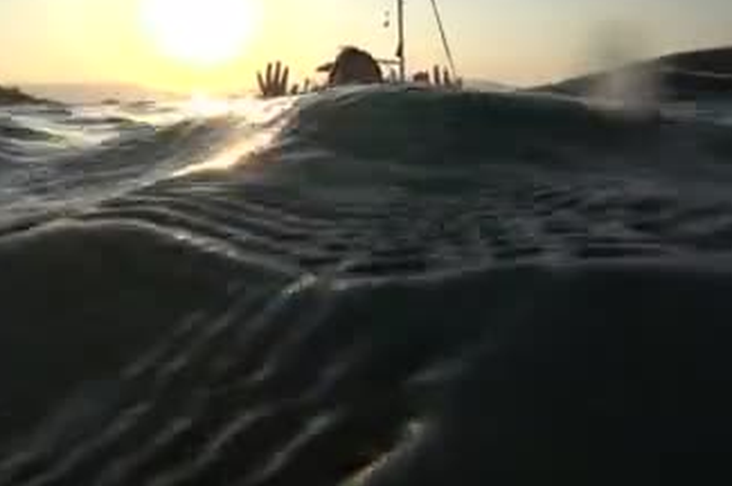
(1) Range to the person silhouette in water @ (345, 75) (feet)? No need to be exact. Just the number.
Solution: 14
